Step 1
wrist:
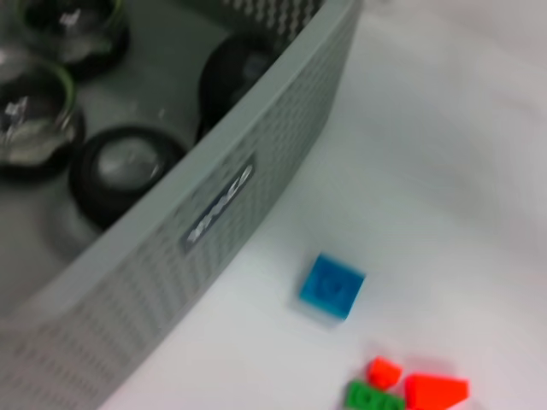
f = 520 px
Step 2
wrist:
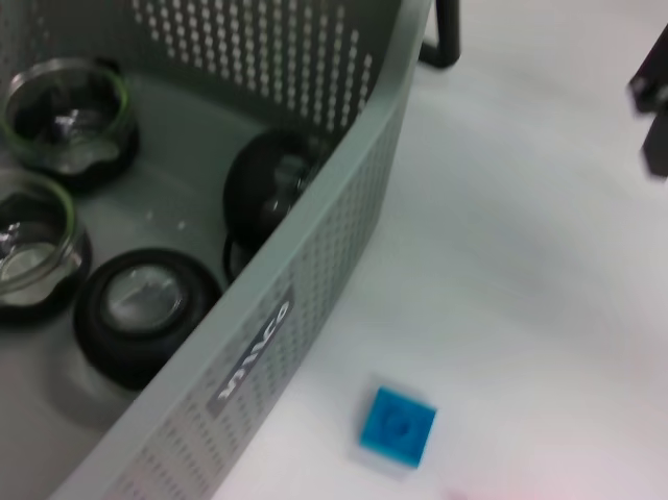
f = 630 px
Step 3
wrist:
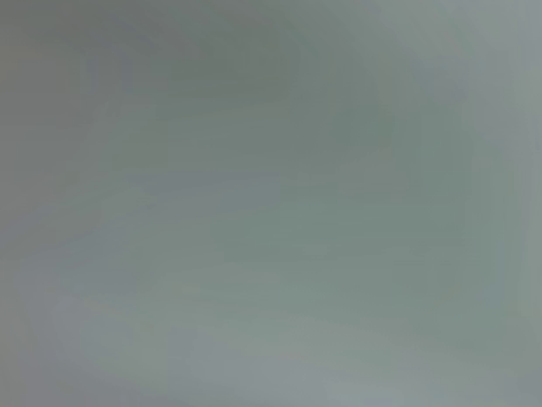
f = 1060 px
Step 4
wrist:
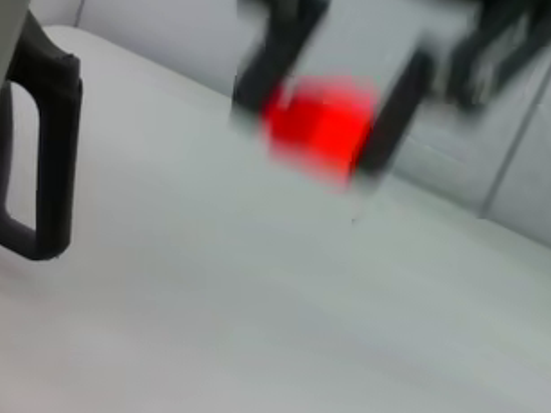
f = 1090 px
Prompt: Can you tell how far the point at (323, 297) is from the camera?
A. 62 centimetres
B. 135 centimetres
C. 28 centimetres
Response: A.

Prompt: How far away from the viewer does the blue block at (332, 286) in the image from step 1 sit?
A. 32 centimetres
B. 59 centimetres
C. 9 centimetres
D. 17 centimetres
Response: A.

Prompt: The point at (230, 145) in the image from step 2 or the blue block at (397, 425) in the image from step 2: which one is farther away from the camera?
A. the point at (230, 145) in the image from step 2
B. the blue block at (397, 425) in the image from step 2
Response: A.

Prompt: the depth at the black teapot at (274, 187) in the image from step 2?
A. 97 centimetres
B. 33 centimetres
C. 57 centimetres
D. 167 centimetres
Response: B.

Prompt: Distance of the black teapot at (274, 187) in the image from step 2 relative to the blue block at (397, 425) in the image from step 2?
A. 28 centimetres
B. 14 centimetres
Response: B.

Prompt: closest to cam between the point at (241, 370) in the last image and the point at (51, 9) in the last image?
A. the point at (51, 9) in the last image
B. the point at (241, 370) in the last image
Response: B.

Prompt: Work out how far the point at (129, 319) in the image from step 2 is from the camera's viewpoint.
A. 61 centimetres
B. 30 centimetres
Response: B.

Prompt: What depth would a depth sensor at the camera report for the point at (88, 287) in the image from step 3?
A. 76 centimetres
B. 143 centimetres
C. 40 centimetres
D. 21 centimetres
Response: D.

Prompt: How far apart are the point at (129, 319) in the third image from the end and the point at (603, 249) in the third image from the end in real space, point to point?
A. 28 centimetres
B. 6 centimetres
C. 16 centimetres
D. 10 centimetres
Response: A.

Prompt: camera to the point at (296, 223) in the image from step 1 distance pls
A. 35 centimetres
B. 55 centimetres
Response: A.

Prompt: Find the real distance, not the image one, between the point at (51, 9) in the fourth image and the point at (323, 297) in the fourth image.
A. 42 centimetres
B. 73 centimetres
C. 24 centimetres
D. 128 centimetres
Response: A.

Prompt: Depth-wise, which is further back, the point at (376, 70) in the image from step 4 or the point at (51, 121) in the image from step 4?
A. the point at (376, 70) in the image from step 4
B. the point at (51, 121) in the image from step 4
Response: A.

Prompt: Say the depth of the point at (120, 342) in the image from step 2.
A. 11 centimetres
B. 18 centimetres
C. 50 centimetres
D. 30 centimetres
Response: D.

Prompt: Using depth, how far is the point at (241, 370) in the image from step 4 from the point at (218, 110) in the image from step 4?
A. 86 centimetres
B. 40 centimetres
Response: B.

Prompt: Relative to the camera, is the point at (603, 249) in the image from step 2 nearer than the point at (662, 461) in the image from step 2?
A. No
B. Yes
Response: A.

